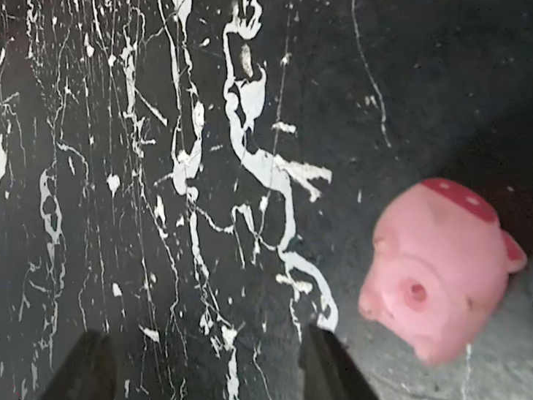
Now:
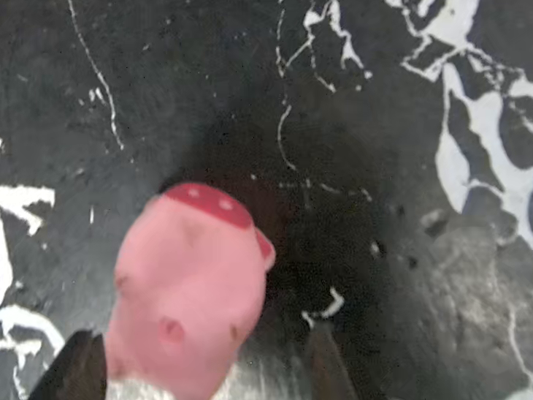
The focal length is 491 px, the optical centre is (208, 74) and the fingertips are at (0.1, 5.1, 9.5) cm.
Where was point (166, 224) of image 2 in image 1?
[416, 204]
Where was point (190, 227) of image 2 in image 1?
[436, 209]
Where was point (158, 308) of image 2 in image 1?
[405, 270]
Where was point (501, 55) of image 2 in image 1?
out of view
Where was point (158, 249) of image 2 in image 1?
[408, 223]
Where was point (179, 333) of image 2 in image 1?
[422, 295]
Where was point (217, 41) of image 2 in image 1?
[484, 64]
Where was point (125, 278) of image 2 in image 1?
[379, 240]
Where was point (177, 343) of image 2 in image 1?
[420, 304]
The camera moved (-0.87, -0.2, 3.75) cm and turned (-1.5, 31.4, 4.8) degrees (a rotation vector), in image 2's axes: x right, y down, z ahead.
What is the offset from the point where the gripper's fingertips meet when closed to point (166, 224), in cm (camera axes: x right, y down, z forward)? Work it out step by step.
In image 1: (416, 204)
Lens distortion: small
Without the rotation = (416, 204) rotated by (1.5, -31.4, -4.8) degrees = (144, 176)
Shift in y = 176 − 224 = -48 px
Pixels from centre = 176 − 74 = 102 px
Depth = (focal length × move down − pixels from centre × move ahead) / shift = (491 × (-0.2) − 102 × 3.75) / (-48) = (-98.2 − 382.5) / (-48) = -480.7 / (-48) = 10.0 cm
Right of the camera ≈ -0.9 cm
Down from the camera ≈ 2.8 cm
Offset = (right, down, depth) − fingertips = (-0.9, 2.8, 10.0) − (0.1, 5.1, 9.5) = (-1.0, -2.3, 0.5) cm
Between the fingers? maybe
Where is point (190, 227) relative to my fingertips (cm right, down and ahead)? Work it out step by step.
In image 1: (436, 209)
Lens distortion: small
Without the rotation = (436, 209) rotated by (1.5, -31.4, -4.8) degrees = (161, 177)
Shift in y = 177 − 227 = -50 px
Pixels from centre = 177 − 74 = 103 px
Depth = (focal length × move down − pixels from centre × move ahead) / shift = (491 × (-0.2) − 103 × 3.75) / (-50) = (-98.2 − 386.25) / (-50) = -484.45 / (-50) = 9.7 cm
Right of the camera ≈ -0.4 cm
Down from the camera ≈ 2.8 cm
Offset = (right, down, depth) − fingertips = (-0.4, 2.8, 9.7) − (0.1, 5.1, 9.5) = (-0.5, -2.3, 0.2) cm
Between the fingers? no
